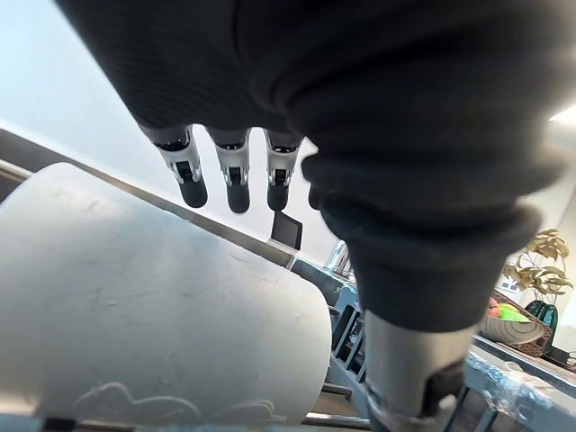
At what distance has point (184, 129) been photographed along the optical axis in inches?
4.20

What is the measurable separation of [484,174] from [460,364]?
0.05 metres

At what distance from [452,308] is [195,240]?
0.07 m

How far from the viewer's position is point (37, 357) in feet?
0.25

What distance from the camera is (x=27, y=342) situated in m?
0.08

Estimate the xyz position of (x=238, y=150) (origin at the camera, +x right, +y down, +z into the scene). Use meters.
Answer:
(-0.030, -0.038, 0.142)

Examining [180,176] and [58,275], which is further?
[180,176]

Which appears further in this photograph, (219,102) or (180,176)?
(180,176)

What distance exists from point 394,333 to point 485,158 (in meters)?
0.04

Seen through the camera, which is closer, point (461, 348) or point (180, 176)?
point (461, 348)

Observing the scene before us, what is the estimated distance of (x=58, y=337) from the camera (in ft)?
0.26

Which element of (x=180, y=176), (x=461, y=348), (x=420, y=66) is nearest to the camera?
(x=420, y=66)

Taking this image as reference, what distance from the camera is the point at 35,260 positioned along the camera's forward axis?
0.271 feet

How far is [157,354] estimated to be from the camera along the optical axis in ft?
0.21

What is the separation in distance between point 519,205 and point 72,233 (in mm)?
128

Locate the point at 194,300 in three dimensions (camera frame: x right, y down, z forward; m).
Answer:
(-0.026, 0.020, 0.070)

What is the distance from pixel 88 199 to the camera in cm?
9.8

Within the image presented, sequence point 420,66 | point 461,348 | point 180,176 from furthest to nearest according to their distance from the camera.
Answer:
1. point 180,176
2. point 461,348
3. point 420,66

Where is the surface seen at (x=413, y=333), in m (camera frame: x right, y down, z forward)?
(0.028, 0.026, 0.064)

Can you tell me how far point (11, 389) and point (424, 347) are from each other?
11.6cm

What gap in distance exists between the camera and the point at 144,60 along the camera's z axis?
0.07 m

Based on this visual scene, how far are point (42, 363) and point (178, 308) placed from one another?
49 mm

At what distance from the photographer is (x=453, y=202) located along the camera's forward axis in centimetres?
5.6
